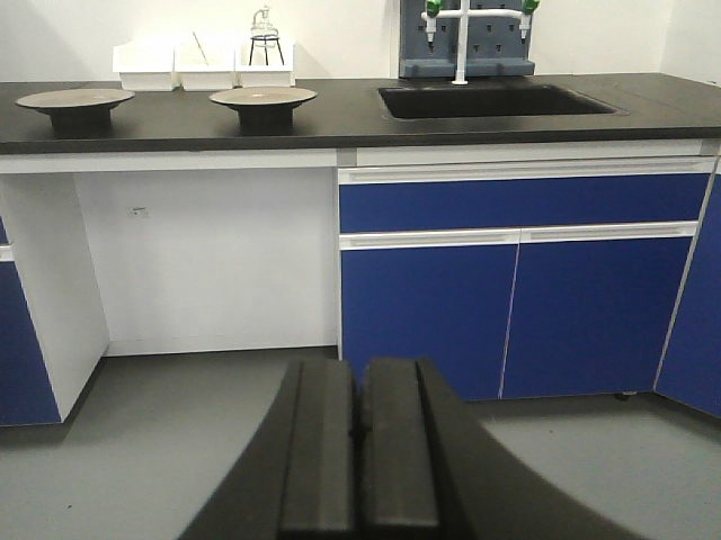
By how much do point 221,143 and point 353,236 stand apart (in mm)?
324

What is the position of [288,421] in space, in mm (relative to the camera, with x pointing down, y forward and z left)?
(27, 92, 11)

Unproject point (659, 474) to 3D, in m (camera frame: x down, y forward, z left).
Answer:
(0.478, 1.226, -0.651)

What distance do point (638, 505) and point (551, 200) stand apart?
650 mm

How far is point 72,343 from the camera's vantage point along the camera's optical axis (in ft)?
4.67

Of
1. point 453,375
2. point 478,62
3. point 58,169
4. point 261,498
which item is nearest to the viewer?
point 261,498

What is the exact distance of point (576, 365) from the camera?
1.34 metres

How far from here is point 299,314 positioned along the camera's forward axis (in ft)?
5.45

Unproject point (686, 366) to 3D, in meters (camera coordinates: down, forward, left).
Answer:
(0.259, 1.307, -0.757)

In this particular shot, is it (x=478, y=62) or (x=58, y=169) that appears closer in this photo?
(x=58, y=169)

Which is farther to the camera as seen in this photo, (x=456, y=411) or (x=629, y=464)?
(x=629, y=464)

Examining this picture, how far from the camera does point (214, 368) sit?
1630mm

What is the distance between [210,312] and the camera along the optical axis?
1641 millimetres

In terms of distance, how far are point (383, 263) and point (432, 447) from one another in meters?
1.12

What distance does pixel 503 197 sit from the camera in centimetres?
115.6

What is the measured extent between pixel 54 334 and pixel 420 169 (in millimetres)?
936

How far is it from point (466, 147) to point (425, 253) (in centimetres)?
24.2

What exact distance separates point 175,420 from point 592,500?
3.269ft

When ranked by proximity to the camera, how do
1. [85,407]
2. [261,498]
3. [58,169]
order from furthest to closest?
[85,407]
[58,169]
[261,498]

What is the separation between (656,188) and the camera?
116.6 cm

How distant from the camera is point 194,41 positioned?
160.7 centimetres

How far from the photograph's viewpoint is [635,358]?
1.34 metres

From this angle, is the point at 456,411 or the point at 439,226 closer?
the point at 456,411
